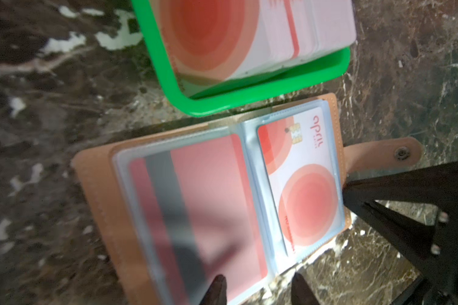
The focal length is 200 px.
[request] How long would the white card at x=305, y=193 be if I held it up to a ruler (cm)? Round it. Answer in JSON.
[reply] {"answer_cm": 8}
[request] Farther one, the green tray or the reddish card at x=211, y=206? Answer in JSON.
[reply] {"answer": "reddish card"}
